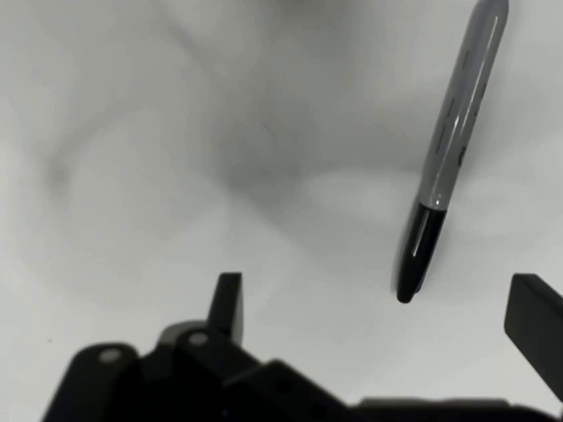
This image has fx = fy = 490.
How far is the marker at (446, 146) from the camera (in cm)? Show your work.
Physical span ≈ 1.6 cm
Opposite edges: (430, 141), (465, 152)
Span in the image = √((465 − 430)² + (152 − 141)²) = 37 px
Distance from the camera = focal length × physical span ÷ span in the image = 490 × 1.6 ÷ 37 = 21.2 cm
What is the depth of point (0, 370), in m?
0.28
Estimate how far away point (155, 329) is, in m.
0.26
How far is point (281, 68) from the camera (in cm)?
20.8
